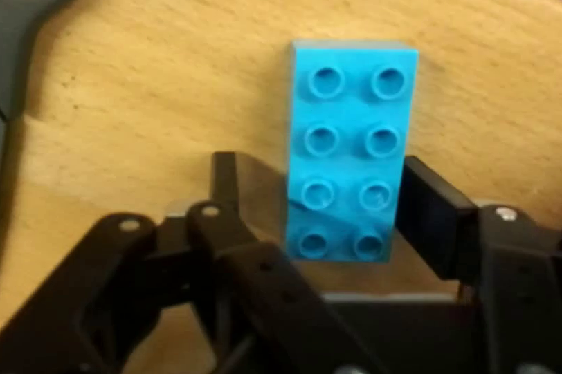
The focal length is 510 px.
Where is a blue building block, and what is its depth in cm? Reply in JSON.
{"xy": [354, 74], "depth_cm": 14.0}
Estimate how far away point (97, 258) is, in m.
0.10
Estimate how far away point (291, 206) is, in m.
0.15
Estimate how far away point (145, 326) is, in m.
0.12
